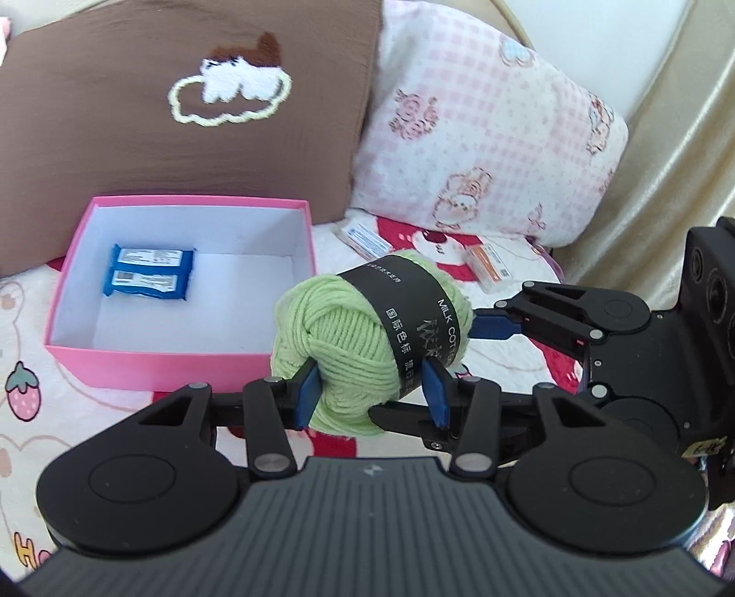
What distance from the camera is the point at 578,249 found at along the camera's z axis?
0.891 m

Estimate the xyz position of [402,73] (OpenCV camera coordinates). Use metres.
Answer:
(0.045, -0.300, 0.421)

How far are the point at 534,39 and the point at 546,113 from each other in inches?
7.29

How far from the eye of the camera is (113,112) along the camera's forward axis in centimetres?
28.4

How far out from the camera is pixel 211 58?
1.013ft

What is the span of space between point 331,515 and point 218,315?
389 millimetres

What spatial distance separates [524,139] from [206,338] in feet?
1.930

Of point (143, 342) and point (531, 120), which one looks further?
point (531, 120)

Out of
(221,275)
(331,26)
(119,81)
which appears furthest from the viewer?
(221,275)

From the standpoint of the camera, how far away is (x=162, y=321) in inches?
14.31

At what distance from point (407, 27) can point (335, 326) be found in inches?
17.91

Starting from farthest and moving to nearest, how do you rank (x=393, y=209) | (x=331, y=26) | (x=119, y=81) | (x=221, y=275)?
(x=393, y=209) > (x=221, y=275) > (x=331, y=26) > (x=119, y=81)

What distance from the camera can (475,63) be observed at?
16.08 inches

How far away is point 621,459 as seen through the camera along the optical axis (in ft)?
0.167

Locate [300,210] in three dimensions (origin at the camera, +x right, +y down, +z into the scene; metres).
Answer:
(-0.086, -0.092, 0.411)

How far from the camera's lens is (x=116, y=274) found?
34.8 centimetres

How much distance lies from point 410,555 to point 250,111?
0.435 m

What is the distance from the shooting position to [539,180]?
0.601m

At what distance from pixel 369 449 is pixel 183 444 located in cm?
32.8

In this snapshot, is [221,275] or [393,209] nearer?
[221,275]

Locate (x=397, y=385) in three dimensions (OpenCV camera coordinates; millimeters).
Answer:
(12, 43, 142)

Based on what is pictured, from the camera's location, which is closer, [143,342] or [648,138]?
[143,342]

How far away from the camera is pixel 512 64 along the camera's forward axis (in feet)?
1.382
